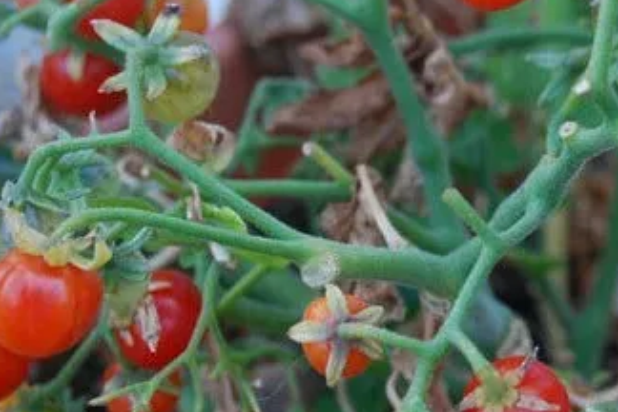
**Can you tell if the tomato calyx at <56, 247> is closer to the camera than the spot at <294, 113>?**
yes

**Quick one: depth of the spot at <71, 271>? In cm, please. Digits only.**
36.6

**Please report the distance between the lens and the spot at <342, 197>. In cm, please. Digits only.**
44.7

